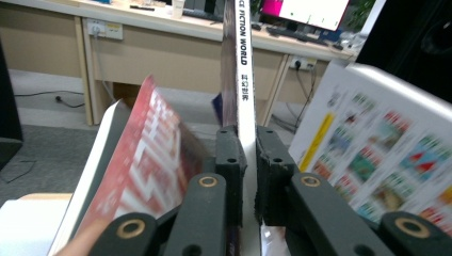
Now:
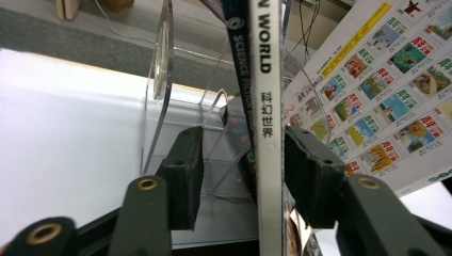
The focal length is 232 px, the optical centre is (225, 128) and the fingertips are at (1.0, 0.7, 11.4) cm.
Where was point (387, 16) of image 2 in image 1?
[334, 125]
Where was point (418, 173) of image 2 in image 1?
out of view
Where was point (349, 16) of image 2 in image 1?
[304, 125]
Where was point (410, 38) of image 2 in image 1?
[359, 148]
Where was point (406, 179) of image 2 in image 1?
out of view
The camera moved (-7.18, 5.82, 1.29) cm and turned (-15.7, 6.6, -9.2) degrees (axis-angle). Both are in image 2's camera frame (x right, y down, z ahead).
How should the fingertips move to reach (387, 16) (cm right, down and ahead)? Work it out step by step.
In image 1: (334, 125)
Lens distortion: small
With the camera's turn undone = (334, 125) rotated by (15.7, -6.6, 9.2) degrees = (310, 77)
Shift in x = 310 − 387 = -77 px
Pixels from centre = 310 − 225 = 85 px
Depth = (focal length × move right − pixels from centre × move ahead) / shift = (232 × (-7.18) − 85 × 1.29) / (-77) = (-1665.76 − 109.65) / (-77) = -1775.41 / (-77) = 23.1 cm
Right of the camera ≈ 16.3 cm
Down from the camera ≈ -11.3 cm
From the fingertips = (right, down, depth) − fingertips = (16.3, -11.3, 23.1) − (1.0, 0.7, 11.4) = (15.3, -12.0, 11.7) cm
Between the fingers? no
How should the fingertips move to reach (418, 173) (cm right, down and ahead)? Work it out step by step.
In image 1: out of view, so can't triangulate
Depth by eye ≈ 19.6 cm
Right of the camera ≈ 16.5 cm
Down from the camera ≈ 3.9 cm
From the fingertips = (right, down, depth) − fingertips = (16.5, 3.9, 19.6) − (1.0, 0.7, 11.4) = (15.5, 3.2, 8.2) cm
Between the fingers? no
